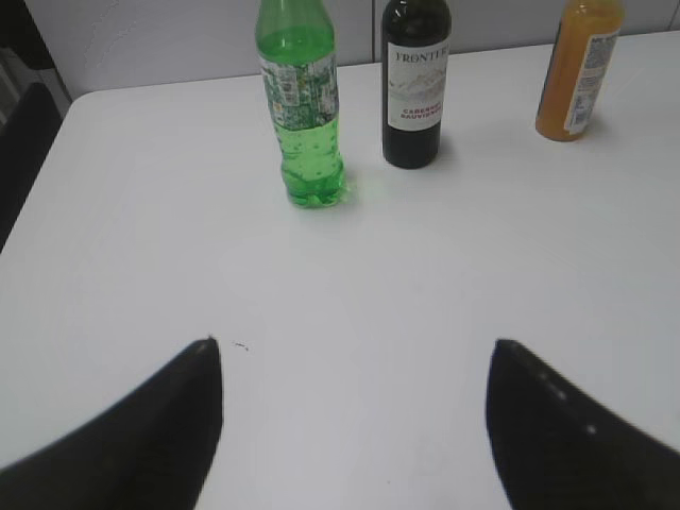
Query: Seen from the wrist camera, is moving the green bottle near x=293, y=32 toward the dark wine bottle near x=417, y=26 a move to the right or to the left?
[A] right
[B] left
Result: [A]
Query: Considering only up and down in the image, which one takes the gripper toward the dark wine bottle near x=417, y=26?
[A] down
[B] up
Result: [B]
